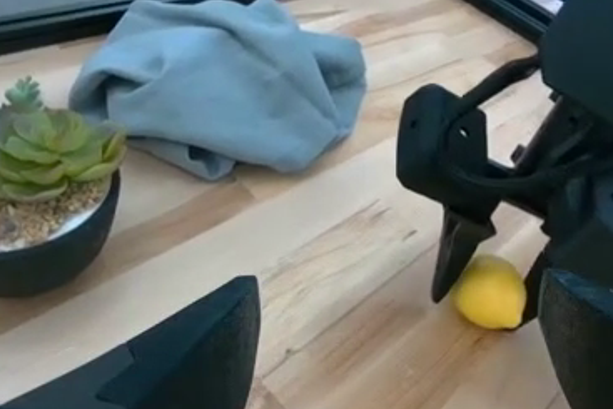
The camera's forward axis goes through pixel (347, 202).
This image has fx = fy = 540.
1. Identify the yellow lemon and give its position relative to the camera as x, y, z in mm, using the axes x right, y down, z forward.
[86, 58, 331]
